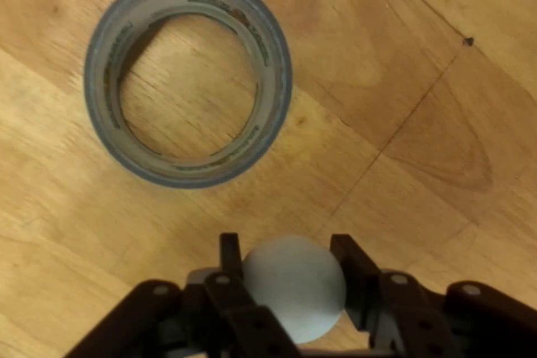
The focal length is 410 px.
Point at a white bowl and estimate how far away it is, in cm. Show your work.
Position in the image: (295, 290)
Opposite edges: (260, 242), (335, 322)
Apparent size = √((335 − 260)² + (322 − 242)²) = 110 px
Actual size ≈ 3.9 cm
Distance from the camera = focal length × actual size ÷ apparent size = 410 × 3.9 ÷ 110 = 14.5 cm
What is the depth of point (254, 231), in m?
0.248
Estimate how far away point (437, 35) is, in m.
0.226
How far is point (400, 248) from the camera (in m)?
0.257
